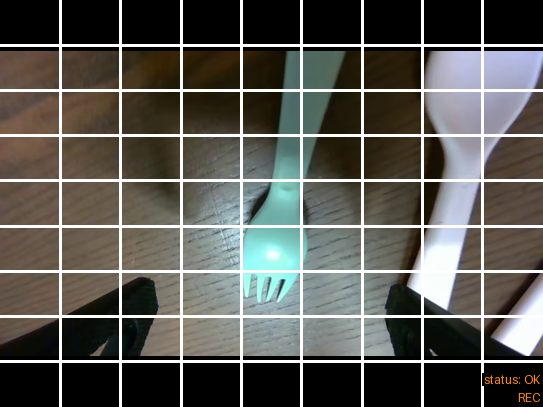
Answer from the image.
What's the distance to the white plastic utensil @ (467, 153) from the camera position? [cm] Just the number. 9.6
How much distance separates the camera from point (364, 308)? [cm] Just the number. 13.5
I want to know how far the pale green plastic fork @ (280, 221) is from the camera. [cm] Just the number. 10.7
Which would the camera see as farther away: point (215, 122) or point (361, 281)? point (361, 281)
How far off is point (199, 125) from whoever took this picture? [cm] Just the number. 10.3
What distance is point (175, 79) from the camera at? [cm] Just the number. 9.7
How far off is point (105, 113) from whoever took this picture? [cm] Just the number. 10.2
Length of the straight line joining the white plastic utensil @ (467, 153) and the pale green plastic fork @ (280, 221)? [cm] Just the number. 7.1
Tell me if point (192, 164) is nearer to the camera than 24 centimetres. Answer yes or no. Yes
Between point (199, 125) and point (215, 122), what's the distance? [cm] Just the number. 0.6
